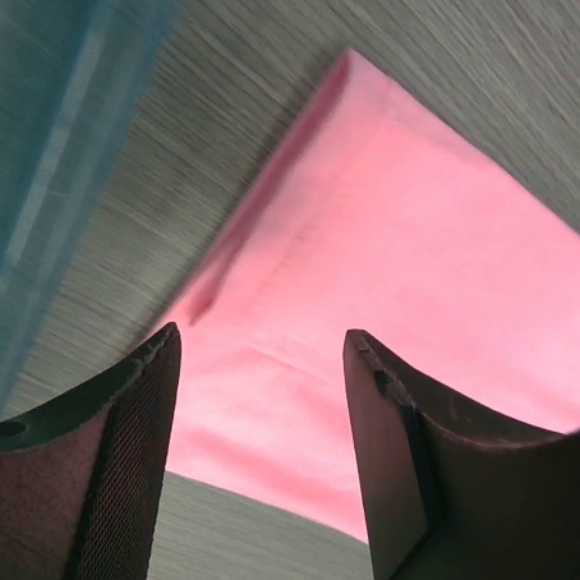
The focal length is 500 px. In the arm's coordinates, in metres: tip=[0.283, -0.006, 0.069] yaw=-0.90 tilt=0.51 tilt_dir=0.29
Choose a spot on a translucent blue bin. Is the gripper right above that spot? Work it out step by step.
Translucent blue bin: at (10, 72)
Spot straight below the gripper: (238, 267)
Error right in the picture ≈ -0.070 m
Error up in the picture ≈ 0.072 m
Picture right, in the arm's axes = (cos(yaw), sin(yaw)) = (cos(-0.90), sin(-0.90)) = (0.622, -0.783)
Picture up, in the arm's axes = (-sin(yaw), cos(yaw)) = (0.783, 0.622)
Move = error right * picture right + error up * picture up = -0.070 * (0.622, -0.783) + 0.072 * (0.783, 0.622) = (0.013, 0.100) m
Target = tip + move = (0.283, -0.006) + (0.013, 0.100) = (0.296, 0.094) m
Length of the move = sqrt(0.013^2 + 0.100^2) = 0.101 m
Lined up (within 0.02 m)? 0.101 >= 0.02, so no
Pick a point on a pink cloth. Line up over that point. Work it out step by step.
Pink cloth: at (376, 225)
Spot straight below the gripper: (238, 267)
Error right in the picture ≈ 0.057 m
Error up in the picture ≈ 0.014 m
Picture right, in the arm's axes = (cos(yaw), sin(yaw)) = (cos(-0.90), sin(-0.90)) = (0.622, -0.783)
Picture up, in the arm's axes = (-sin(yaw), cos(yaw)) = (0.783, 0.622)
Move = error right * picture right + error up * picture up = 0.057 * (0.622, -0.783) + 0.014 * (0.783, 0.622) = (0.046, -0.036) m
Target = tip + move = (0.283, -0.006) + (0.046, -0.036) = (0.329, -0.042) m
Length of the move = sqrt(0.046^2 + (-0.036)^2) = 0.058 m
Lined up before moving (within 0.02 m)? 0.058 >= 0.02, so no
